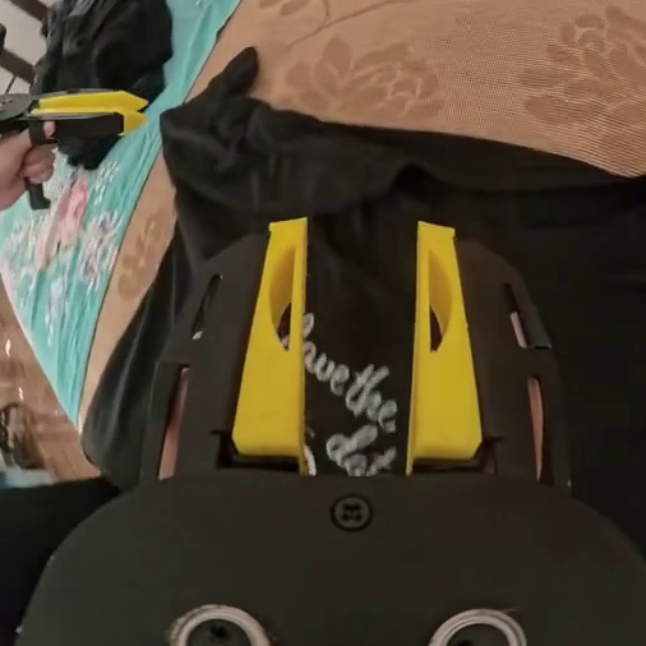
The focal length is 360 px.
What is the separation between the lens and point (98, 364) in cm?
41.0

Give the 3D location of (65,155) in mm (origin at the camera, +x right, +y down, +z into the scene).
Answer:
(-450, -255, 477)

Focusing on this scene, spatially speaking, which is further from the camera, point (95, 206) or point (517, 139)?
point (95, 206)

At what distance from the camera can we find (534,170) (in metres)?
0.187

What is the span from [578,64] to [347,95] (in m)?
0.194

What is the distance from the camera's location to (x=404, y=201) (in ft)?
0.754

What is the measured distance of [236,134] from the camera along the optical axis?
0.991ft

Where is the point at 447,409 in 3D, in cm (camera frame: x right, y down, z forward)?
(2.4, 1.8, 7.0)

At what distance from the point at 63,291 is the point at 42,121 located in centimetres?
31.2

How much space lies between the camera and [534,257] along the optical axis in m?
0.188

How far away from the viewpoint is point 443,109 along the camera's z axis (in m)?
0.221

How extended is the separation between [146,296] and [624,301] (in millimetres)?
417

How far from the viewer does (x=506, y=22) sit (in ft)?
0.634

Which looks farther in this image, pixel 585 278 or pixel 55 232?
pixel 55 232

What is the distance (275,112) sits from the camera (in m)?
0.289

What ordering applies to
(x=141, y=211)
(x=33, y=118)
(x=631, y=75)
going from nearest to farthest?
(x=631, y=75)
(x=33, y=118)
(x=141, y=211)

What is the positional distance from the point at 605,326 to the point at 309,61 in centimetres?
34.3

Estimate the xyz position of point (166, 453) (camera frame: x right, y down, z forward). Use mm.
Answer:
(-32, 28, 69)

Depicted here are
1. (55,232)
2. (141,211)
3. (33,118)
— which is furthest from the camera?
(55,232)

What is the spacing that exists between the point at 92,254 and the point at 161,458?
48.4 cm

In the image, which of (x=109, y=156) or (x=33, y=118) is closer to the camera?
(x=33, y=118)

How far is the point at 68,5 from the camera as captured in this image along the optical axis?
0.545 metres

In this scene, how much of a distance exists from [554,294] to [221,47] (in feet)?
1.575
